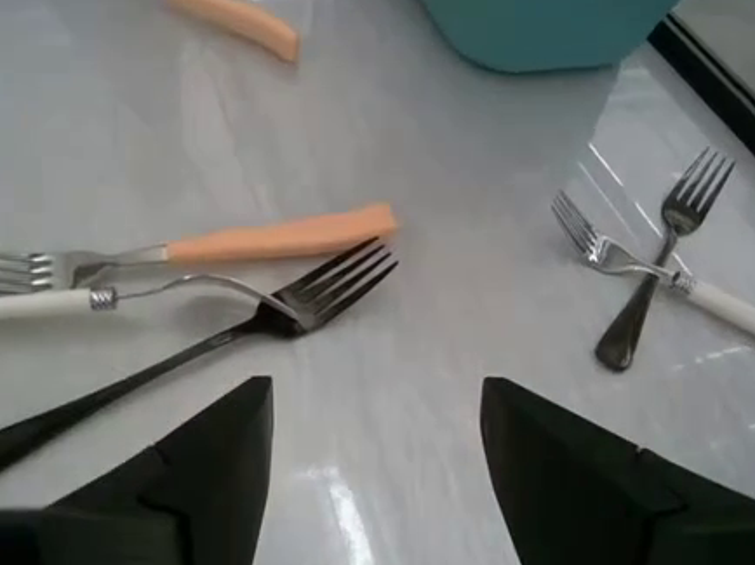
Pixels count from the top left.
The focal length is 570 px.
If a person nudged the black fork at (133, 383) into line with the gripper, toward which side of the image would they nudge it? Right
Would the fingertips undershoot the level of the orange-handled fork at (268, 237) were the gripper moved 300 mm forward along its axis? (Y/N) N
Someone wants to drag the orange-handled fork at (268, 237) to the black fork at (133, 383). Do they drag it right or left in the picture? Left
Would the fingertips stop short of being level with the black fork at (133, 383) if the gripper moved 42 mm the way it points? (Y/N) Y
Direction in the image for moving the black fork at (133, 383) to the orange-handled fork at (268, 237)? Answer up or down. Up
